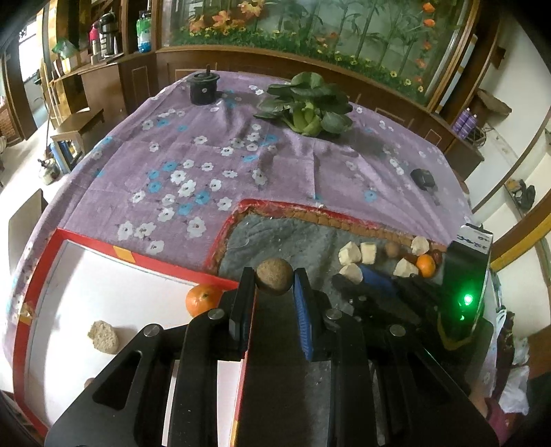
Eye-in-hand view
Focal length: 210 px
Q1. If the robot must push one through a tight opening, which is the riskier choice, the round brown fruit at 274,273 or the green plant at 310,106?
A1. the green plant

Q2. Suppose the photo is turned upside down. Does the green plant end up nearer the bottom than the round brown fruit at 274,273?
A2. yes

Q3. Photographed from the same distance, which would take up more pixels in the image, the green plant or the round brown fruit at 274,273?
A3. the green plant

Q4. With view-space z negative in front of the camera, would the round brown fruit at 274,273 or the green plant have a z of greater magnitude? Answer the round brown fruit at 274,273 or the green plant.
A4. the green plant

